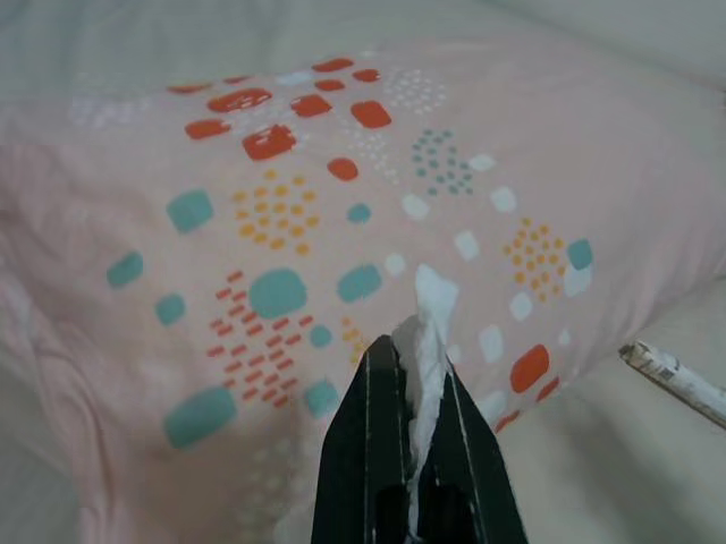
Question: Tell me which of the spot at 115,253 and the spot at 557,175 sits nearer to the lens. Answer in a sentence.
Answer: The closer one is the spot at 115,253.

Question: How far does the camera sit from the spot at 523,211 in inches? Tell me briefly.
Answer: Maybe 12.7 in.

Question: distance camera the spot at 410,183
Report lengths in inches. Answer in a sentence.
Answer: It's 11.8 in away.

